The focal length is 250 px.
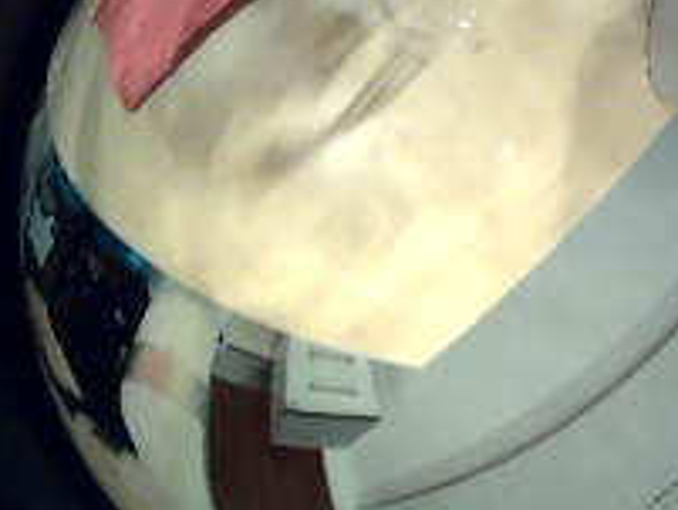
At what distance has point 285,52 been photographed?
158 mm

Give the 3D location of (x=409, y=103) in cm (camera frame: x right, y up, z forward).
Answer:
(4.4, 11.5, 17.0)

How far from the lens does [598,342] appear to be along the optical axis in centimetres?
39.6

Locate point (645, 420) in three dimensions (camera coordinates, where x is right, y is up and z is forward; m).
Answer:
(0.614, -0.457, 0.231)

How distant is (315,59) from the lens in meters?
0.16

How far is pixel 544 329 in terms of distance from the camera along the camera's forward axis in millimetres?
548

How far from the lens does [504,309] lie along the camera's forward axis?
2.262ft

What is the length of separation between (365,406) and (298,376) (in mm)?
297

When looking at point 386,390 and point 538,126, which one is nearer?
point 538,126

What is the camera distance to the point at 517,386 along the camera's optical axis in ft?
1.90

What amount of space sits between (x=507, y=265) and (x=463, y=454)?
0.80 m

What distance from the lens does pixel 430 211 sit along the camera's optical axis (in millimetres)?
225

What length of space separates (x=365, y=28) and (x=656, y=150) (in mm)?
902

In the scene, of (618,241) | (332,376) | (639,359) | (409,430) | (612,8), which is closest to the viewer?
(612,8)

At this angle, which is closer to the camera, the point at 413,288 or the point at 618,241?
the point at 413,288

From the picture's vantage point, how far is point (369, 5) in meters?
0.13

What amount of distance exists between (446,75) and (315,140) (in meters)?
0.11

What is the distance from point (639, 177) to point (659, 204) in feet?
0.38

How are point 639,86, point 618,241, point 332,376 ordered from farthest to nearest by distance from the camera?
1. point 332,376
2. point 618,241
3. point 639,86

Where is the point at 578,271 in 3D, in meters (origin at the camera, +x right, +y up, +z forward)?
(0.640, -0.072, 0.486)

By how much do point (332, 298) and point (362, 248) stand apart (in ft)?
0.25

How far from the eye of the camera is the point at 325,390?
3.394 feet

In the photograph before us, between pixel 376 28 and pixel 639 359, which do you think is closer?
pixel 376 28
